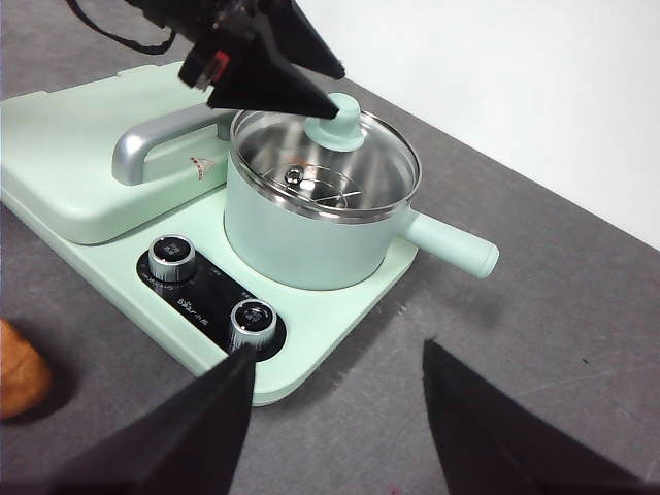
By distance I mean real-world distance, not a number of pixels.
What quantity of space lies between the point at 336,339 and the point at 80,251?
20.7 centimetres

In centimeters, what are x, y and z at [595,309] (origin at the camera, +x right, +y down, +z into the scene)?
(29.8, 7.4, 54.1)

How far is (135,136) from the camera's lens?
36.0 cm

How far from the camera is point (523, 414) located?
84mm

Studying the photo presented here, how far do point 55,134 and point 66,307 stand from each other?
0.478ft

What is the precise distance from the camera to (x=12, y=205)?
38.4 centimetres

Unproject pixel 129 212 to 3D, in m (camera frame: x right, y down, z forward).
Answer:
(-0.165, -0.026, 0.369)

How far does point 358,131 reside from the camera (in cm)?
38.2

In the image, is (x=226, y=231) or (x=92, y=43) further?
(x=92, y=43)

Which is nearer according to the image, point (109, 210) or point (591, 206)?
point (109, 210)

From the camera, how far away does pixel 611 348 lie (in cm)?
50.2

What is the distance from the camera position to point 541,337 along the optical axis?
0.489 meters

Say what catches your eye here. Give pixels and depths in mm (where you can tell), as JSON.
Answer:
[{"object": "pot", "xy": [309, 232], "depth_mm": 340}, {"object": "lid", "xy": [325, 156]}]

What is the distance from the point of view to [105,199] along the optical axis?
35.6 cm

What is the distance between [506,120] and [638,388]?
1.355 feet

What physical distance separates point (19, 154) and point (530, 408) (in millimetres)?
483

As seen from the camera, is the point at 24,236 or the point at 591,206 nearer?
the point at 24,236

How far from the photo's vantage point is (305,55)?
1.198ft
